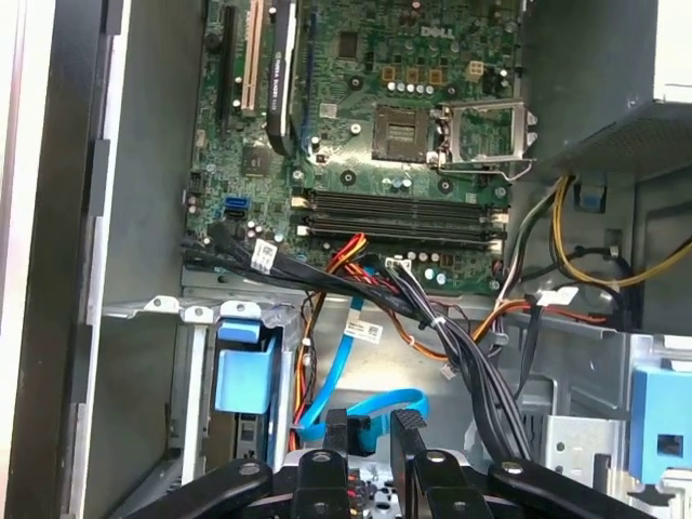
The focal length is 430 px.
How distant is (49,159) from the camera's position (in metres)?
0.17

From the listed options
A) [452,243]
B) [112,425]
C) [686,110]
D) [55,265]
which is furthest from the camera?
[452,243]

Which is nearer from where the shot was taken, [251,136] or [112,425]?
[112,425]

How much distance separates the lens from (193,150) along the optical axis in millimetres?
326

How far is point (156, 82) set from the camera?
24.8 cm

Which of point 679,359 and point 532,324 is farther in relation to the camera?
point 532,324

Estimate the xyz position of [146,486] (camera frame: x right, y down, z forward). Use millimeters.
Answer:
(-123, 139, 266)

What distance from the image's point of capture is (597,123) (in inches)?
9.14

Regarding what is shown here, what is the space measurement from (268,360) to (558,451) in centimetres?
13.0

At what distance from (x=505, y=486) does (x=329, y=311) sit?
23.7cm

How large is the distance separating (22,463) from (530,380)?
0.26 m

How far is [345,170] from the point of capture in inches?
12.92

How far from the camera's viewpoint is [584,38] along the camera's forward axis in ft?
0.83

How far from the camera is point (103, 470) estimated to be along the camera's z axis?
0.732 ft

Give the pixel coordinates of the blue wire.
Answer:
[334, 377]

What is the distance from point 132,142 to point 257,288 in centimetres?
14.3

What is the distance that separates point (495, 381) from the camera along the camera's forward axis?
24.4cm

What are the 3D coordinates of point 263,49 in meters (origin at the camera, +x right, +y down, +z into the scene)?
(-0.061, -0.163, 0.323)
